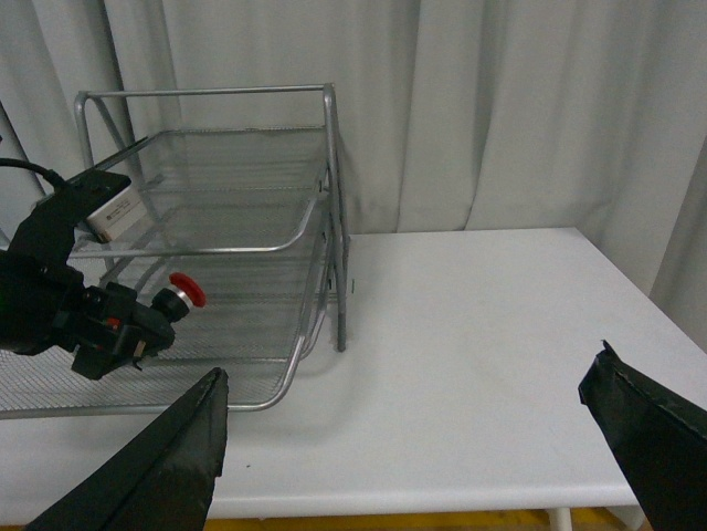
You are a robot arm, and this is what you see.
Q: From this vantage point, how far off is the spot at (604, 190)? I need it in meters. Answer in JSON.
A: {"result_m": 0.687}
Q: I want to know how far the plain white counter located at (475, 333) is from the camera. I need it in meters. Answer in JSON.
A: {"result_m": 0.515}
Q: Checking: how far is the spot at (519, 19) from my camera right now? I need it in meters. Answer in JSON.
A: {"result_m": 0.549}
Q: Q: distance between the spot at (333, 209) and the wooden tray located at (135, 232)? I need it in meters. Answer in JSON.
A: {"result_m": null}
